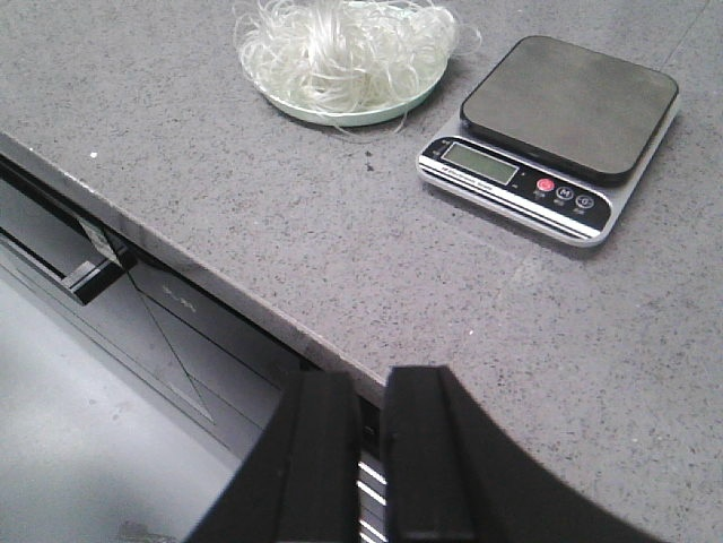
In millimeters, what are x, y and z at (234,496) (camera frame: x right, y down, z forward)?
(-17, 32, 77)

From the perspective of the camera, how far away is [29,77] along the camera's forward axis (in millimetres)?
537

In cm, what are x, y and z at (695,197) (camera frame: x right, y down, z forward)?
(25.4, -4.6, 42.2)

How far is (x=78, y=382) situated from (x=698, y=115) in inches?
50.64

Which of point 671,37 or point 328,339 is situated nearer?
point 328,339

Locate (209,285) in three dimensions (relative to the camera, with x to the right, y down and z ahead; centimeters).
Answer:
(-10.8, 2.0, 40.7)

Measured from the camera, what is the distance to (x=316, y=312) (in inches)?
14.37

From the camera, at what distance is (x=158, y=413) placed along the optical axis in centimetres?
122.2

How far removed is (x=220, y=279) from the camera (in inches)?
15.30

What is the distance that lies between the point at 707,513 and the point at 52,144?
52.8cm

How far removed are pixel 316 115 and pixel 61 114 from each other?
0.765 ft

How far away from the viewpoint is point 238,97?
51.1 cm

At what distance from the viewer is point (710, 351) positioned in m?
0.34

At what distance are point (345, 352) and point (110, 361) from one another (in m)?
1.13

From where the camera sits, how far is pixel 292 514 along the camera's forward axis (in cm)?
7.3

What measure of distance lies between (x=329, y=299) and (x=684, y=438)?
22.1cm

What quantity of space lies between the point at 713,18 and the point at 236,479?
0.69 meters

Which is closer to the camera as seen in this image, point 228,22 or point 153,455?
point 228,22

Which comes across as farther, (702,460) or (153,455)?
(153,455)

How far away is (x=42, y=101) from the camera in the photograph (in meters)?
0.51

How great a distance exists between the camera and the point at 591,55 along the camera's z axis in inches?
18.76

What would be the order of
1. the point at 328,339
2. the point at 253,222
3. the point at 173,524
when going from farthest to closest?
the point at 173,524, the point at 253,222, the point at 328,339

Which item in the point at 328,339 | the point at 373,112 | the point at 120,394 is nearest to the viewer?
the point at 328,339
